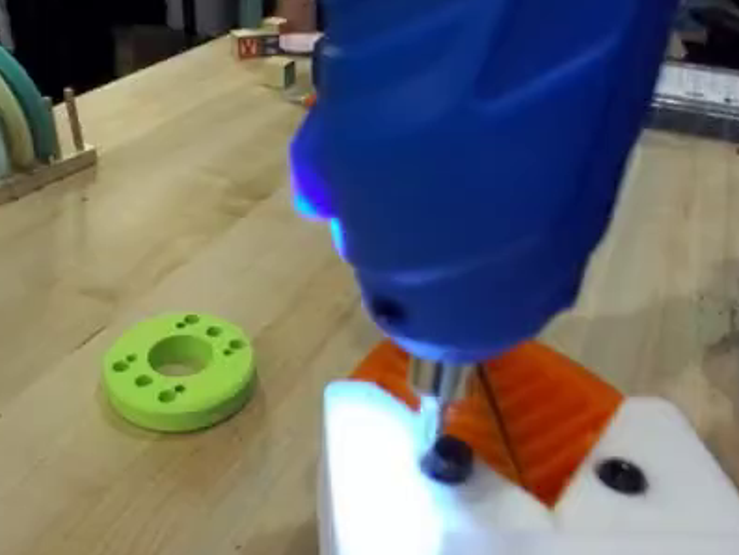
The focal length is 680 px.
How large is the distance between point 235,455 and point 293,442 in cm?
3.3

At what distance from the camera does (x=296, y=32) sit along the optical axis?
1.009m

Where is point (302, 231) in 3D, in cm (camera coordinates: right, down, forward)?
(-5.6, -3.8, 55.8)

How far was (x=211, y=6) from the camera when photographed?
8.815ft

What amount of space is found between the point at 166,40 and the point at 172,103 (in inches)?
79.21

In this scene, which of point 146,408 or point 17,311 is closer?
point 146,408

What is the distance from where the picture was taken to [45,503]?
0.319 metres

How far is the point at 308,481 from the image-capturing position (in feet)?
1.144

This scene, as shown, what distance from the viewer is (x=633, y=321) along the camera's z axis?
1.624 feet

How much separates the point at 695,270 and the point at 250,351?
1.188ft

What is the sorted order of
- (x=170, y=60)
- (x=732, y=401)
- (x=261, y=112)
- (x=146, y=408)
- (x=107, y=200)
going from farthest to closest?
(x=170, y=60) → (x=261, y=112) → (x=107, y=200) → (x=732, y=401) → (x=146, y=408)

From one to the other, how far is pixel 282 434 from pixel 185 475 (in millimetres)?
58

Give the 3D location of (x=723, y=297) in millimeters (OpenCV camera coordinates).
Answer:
(258, 15, 530)

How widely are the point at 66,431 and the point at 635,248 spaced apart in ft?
1.491

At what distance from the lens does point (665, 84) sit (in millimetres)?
836

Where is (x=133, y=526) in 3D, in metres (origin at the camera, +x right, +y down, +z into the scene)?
(-0.114, 0.120, 0.314)

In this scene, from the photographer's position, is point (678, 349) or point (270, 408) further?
point (678, 349)

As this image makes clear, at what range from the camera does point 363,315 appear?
47.1cm

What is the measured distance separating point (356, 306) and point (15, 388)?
0.745 feet

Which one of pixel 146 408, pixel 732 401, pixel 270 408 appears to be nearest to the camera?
pixel 146 408

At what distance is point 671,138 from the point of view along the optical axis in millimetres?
784

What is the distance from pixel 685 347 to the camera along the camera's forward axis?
476mm

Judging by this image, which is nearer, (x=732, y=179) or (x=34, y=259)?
(x=34, y=259)
